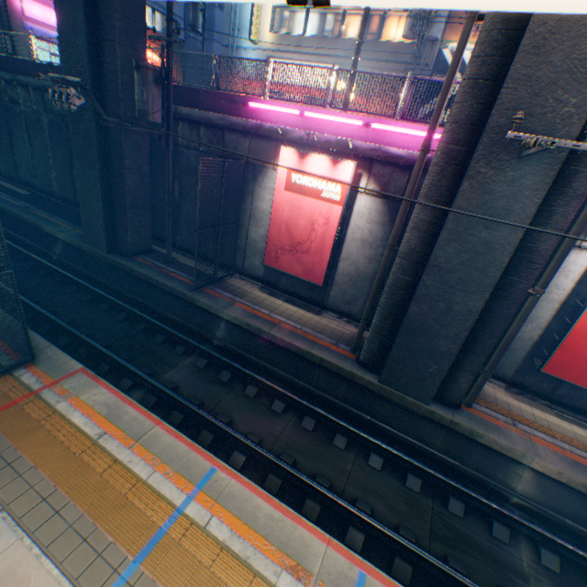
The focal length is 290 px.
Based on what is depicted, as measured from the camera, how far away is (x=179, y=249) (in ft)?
48.0

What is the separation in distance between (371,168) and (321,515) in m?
9.68

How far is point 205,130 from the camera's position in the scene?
38.8 ft

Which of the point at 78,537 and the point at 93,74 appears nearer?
the point at 78,537

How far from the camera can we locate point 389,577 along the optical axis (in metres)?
4.74

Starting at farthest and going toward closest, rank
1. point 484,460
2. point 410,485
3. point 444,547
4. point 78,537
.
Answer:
point 484,460, point 410,485, point 444,547, point 78,537

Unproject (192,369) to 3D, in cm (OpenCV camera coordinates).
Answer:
(-332, 248, 960)

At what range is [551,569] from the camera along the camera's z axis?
639cm

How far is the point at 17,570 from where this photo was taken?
3.99 metres

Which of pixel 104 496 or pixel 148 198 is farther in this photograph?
pixel 148 198

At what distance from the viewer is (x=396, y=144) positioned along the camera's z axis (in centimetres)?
930

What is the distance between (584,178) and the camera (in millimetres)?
5777

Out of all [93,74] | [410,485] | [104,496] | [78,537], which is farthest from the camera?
[93,74]

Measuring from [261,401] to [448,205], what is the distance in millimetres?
7369

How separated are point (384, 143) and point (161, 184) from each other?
33.5 feet

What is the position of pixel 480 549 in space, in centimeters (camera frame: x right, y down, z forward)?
(412, 566, 648)

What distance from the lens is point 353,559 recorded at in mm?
4852

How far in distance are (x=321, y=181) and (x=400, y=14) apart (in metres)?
17.8

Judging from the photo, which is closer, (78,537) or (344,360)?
(78,537)

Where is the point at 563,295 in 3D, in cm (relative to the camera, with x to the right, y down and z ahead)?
(771, 7, 838)

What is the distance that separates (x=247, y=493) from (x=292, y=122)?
11.1 meters

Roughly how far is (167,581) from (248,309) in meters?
7.83

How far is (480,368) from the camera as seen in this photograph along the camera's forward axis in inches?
327
